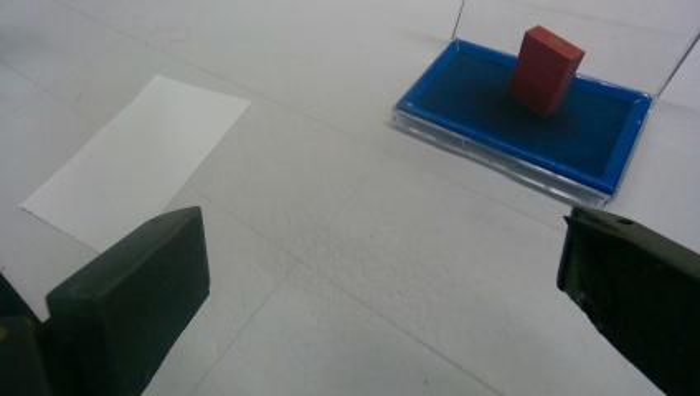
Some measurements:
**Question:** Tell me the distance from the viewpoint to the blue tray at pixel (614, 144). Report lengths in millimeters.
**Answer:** 204

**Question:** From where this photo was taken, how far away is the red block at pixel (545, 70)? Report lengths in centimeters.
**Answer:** 20.1

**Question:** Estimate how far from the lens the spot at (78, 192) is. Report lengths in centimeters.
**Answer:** 25.0

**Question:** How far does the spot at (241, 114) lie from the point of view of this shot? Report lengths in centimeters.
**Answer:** 27.5

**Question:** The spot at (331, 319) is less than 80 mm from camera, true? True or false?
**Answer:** False.

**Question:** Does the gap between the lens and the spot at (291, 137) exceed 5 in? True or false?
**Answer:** True.

